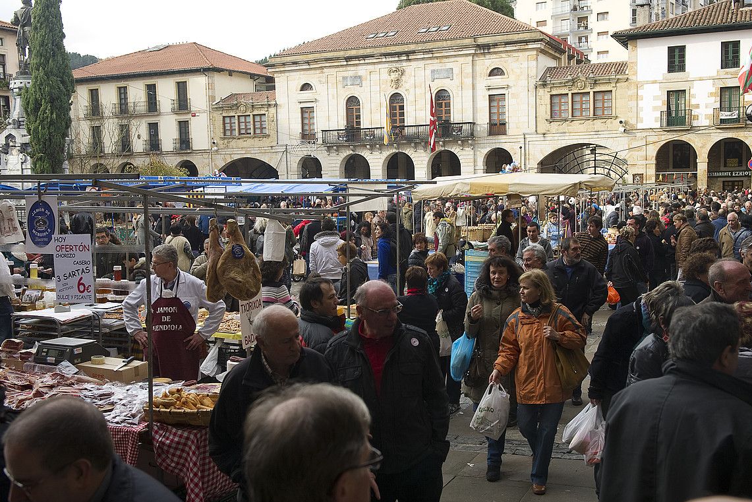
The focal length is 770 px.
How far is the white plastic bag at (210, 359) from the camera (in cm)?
682.8
